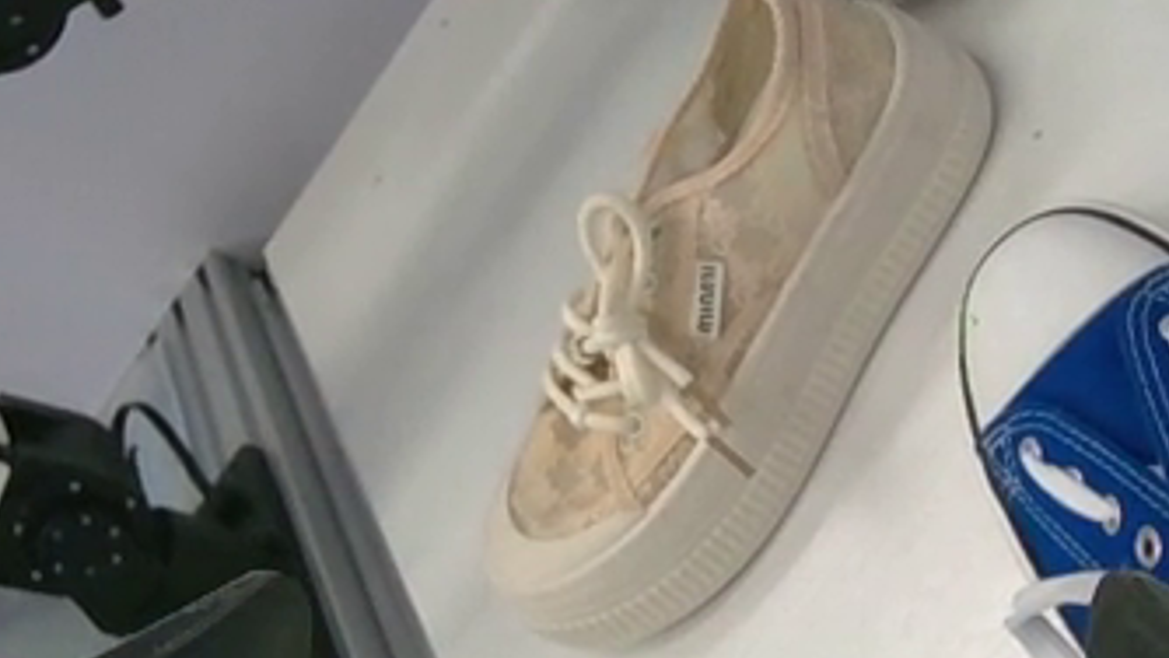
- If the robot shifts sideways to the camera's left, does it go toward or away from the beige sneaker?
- away from
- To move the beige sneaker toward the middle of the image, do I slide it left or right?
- left
